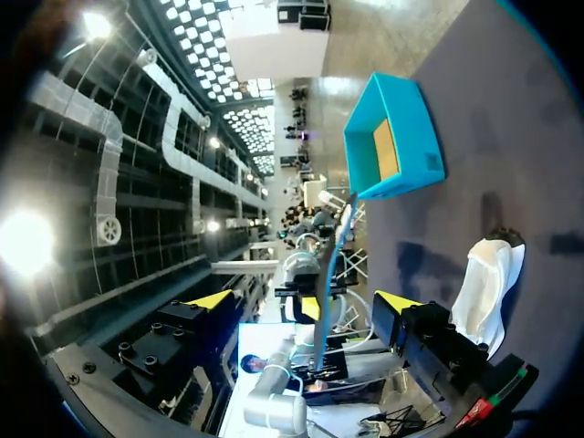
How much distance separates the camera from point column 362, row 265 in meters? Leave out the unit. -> 2.95
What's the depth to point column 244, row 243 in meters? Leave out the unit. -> 7.63
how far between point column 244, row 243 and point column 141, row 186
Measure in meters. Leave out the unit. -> 4.82
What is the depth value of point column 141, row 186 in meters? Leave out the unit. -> 3.36
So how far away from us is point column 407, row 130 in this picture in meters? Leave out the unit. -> 0.36
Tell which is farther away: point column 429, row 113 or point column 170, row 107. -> point column 170, row 107
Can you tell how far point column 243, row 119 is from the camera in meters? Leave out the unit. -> 6.76
